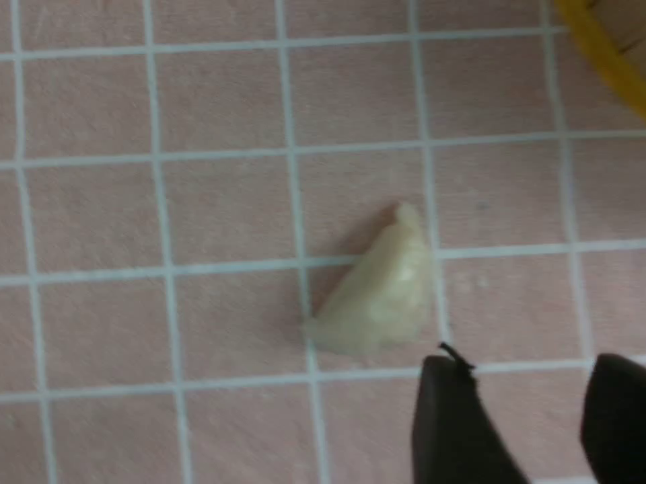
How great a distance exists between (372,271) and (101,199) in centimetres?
10.2

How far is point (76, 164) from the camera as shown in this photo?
0.217 metres

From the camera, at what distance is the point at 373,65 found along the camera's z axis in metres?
0.225

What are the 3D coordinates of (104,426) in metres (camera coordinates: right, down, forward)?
(-0.078, 0.066, 0.213)

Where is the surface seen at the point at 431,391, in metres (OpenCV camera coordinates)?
(0.018, 0.025, 0.102)

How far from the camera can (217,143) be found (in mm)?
220

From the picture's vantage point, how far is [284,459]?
215mm

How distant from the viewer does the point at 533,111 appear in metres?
0.226

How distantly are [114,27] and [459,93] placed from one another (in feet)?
0.422

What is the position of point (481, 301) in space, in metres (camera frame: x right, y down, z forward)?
(0.056, 0.021, 0.220)

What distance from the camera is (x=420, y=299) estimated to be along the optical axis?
0.719 ft

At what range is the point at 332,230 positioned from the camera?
22.0cm

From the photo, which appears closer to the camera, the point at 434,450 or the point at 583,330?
the point at 434,450

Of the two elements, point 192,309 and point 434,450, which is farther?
point 192,309

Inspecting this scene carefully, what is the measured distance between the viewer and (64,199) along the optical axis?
0.711 ft

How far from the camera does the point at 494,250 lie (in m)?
0.222

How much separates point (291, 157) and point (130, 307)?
3.14 inches

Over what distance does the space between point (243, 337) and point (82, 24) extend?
0.423 feet

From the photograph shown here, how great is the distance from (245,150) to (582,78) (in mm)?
124

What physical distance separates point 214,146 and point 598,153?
0.138 metres
